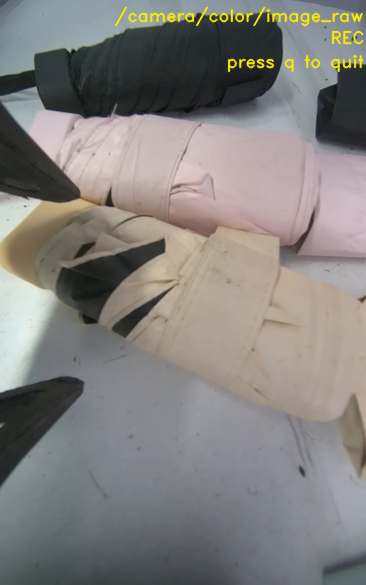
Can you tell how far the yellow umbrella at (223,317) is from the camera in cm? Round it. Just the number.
8
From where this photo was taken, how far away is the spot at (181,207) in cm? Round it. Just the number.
10
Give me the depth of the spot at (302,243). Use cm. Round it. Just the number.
12
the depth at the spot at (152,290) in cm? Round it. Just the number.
8
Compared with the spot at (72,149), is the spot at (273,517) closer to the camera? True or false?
true
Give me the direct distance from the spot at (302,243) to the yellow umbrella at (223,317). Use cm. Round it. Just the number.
8
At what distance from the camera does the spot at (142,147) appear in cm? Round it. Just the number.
11
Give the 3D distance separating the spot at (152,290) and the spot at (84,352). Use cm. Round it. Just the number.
6
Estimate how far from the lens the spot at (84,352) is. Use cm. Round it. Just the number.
11
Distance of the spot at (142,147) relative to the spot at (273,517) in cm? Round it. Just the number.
19
